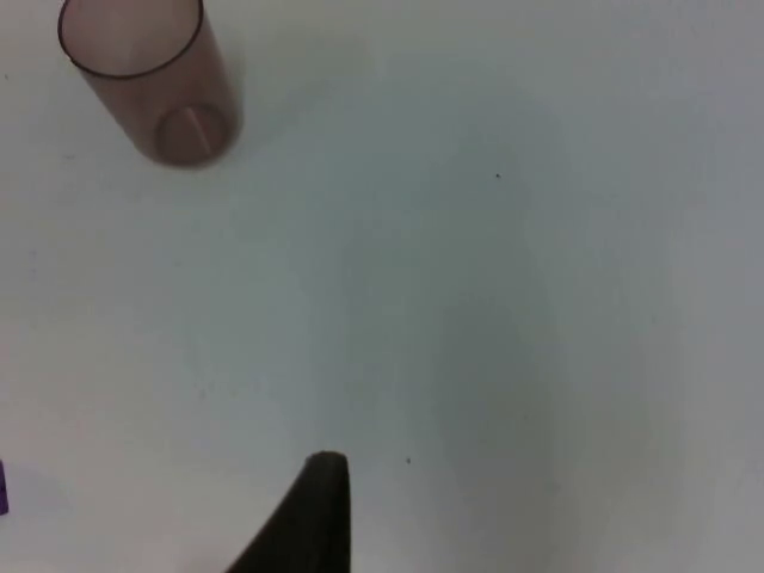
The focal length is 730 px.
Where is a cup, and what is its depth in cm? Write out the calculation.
Position in the image: (147, 54)
Endpoints: (97, 94), (219, 54)
Apparent size = √((219 − 97)² + (94 − 54)²) = 128 px
Real size ≈ 6.4 cm
Distance from the camera = focal length × real size ÷ apparent size = 730 × 6.4 ÷ 128 = 36.5 cm
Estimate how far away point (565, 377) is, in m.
0.379
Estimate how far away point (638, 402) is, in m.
0.373
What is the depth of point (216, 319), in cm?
40.0
